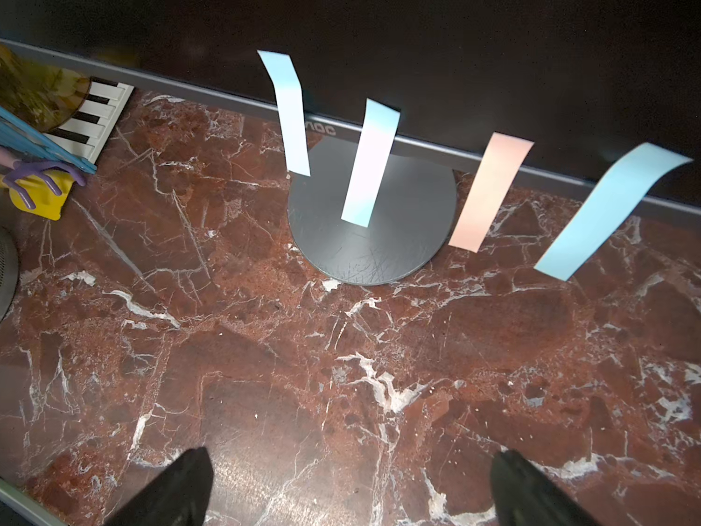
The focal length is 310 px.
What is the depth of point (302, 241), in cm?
36.9
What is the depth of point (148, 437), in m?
0.359
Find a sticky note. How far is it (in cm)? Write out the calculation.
Pixel: (621, 187)
Endpoints: (592, 192), (621, 222)
Span in pixels = √((621 − 592)² + (222 − 192)²) = 42 px
Physical span ≈ 2.1 cm
Depth = focal length × physical span / span in pixels = 310 × 2.1 / 42 = 15.5 cm
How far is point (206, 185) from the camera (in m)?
0.427
